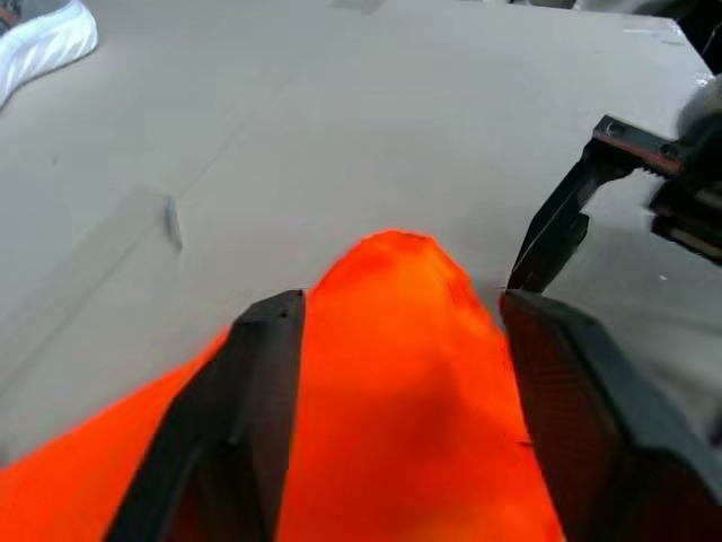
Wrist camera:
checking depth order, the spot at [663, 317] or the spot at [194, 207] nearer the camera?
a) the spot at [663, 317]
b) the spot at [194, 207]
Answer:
a) the spot at [663, 317]
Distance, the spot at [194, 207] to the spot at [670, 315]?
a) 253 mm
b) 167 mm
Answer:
a) 253 mm
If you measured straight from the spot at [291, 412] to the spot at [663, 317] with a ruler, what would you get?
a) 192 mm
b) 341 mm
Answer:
a) 192 mm
